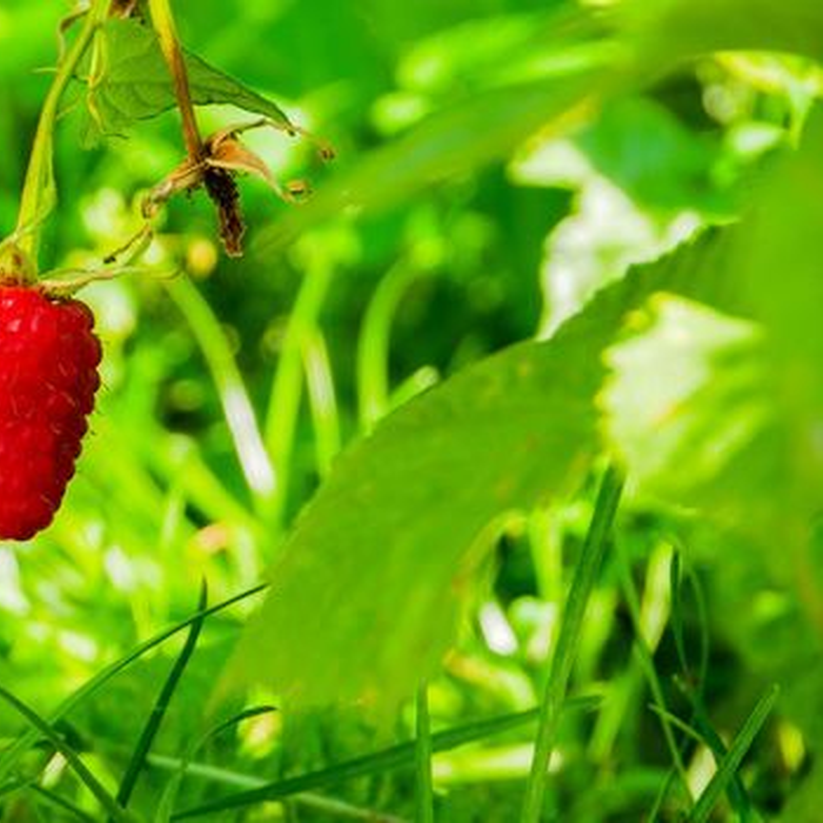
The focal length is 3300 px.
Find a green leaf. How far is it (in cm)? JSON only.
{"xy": [438, 506], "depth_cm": 26.3}
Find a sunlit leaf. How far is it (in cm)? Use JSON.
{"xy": [151, 83], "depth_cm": 30.6}
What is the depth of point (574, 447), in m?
0.265
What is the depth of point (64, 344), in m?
0.310
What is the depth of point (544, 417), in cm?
26.9
